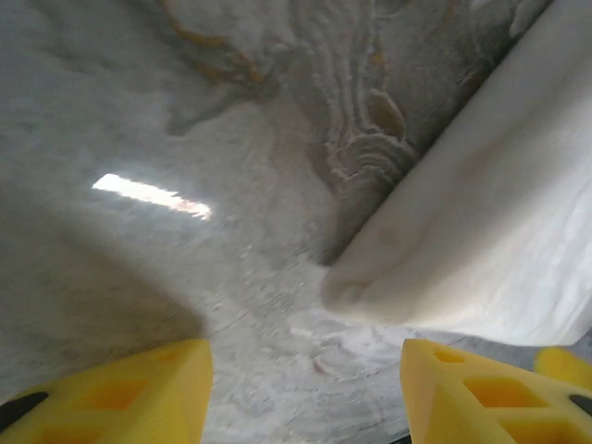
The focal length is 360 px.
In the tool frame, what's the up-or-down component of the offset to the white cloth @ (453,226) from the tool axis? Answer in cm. On the wrist cam picture, the white cloth is away from where the fingers aim, vertically, by 3.7 centimeters up.
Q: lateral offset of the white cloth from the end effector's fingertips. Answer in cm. Seen from the wrist camera, the white cloth is offset from the fingertips by 3.2 centimeters to the right.
